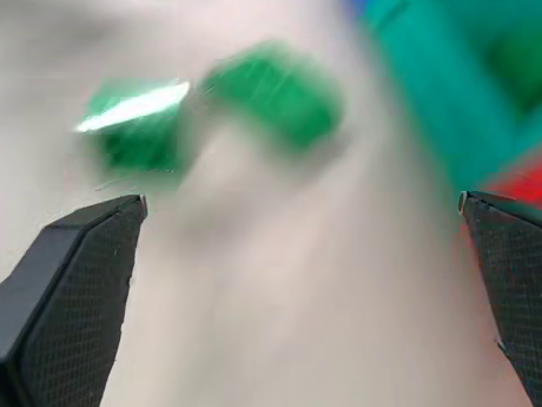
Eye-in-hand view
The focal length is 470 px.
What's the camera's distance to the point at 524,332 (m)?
Around 0.08 m
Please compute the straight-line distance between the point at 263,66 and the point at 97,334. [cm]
Around 15 cm
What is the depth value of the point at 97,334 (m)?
Around 0.08 m
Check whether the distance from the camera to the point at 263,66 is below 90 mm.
No
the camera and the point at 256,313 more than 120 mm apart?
Yes
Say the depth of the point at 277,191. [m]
Around 0.19 m
